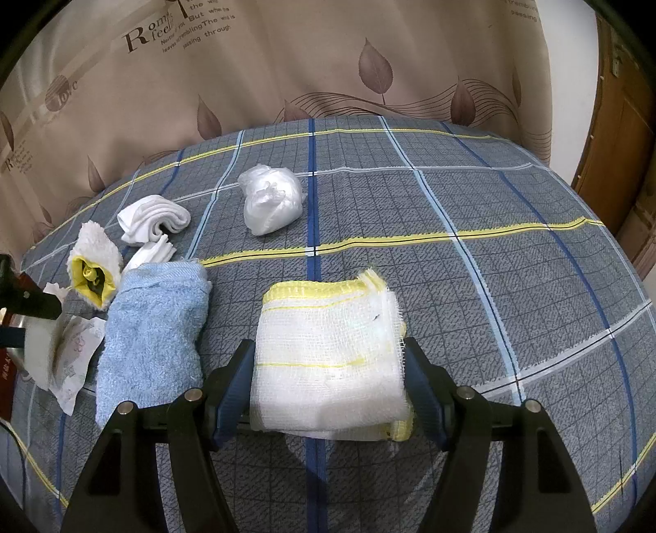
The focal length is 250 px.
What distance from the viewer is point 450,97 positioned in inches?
11.78

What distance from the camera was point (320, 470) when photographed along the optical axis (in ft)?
0.279

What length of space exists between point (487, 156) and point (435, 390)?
1.026 feet

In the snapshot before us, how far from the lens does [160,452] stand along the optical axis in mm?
88

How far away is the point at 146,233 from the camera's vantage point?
0.574 feet

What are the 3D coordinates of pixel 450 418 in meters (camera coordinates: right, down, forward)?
(0.038, 0.044, 0.063)

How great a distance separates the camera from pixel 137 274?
129 millimetres

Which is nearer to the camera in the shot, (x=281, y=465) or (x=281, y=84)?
(x=281, y=465)

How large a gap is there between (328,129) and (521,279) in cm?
29.7

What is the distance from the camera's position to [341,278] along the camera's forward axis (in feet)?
0.502

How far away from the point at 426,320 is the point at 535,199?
0.199m

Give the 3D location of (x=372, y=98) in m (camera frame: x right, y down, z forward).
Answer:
(0.069, -0.276, 0.314)

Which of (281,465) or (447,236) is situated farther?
(447,236)

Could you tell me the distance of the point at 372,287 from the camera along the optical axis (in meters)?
0.109

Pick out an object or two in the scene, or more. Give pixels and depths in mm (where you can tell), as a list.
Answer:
- wooden door (623,122)
- knotted white plastic bag (270,199): 160 mm
- rolled blue towel (151,335): 105 mm
- beige leaf-print curtain (328,61): 264 mm

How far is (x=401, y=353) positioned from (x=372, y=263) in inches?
2.87

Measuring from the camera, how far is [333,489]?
0.079 m

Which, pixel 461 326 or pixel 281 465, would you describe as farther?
pixel 461 326
